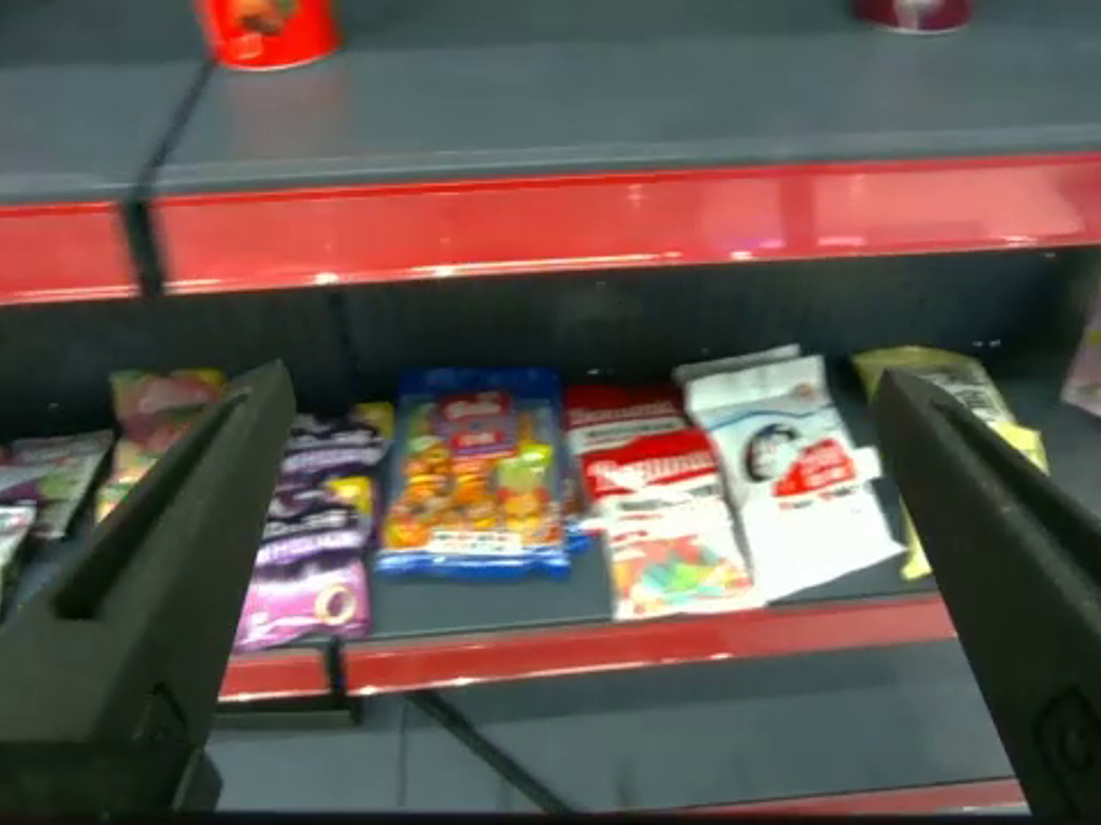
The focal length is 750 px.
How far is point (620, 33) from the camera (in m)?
0.429
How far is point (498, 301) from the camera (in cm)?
72.7
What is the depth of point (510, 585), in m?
0.637
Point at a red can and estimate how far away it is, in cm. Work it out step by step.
Location: (260, 49)
Edges: (207, 35), (336, 35)
Size in pixels = 336 − 207 = 129 px
Real size ≈ 6.6 cm
Distance from the camera = focal length × real size / size in pixels = 750 × 6.6 / 129 = 38.4 cm
